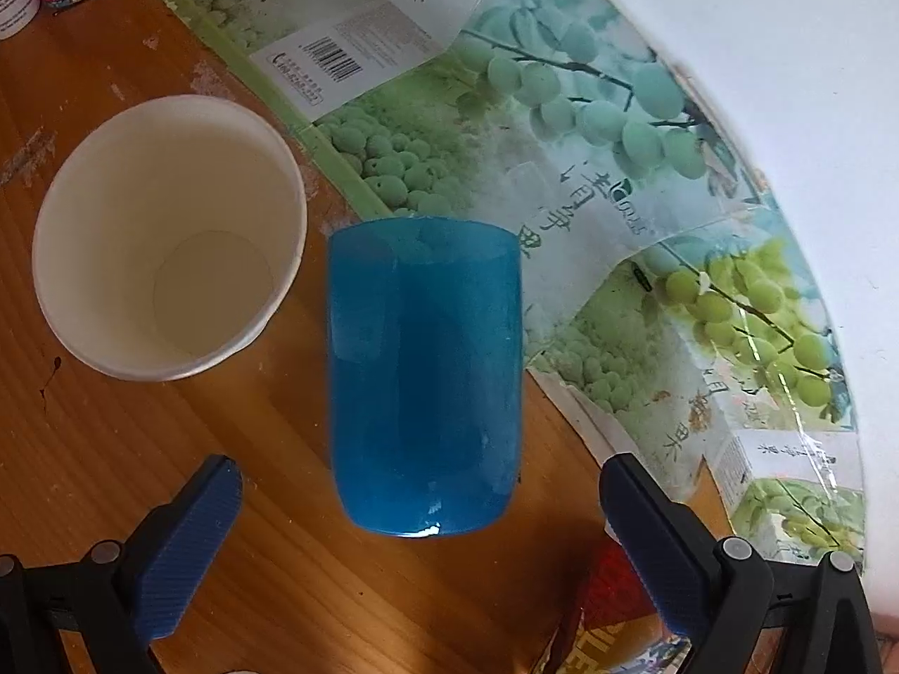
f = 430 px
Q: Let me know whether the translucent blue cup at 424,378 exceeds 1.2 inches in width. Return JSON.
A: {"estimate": true}
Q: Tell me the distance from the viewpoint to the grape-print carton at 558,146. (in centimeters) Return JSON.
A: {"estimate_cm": 20.9}
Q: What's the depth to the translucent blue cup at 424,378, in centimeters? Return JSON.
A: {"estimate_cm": 12.9}
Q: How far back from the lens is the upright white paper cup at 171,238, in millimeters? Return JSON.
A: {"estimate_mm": 148}
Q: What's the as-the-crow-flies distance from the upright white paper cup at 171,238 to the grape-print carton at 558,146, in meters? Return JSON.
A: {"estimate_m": 0.194}
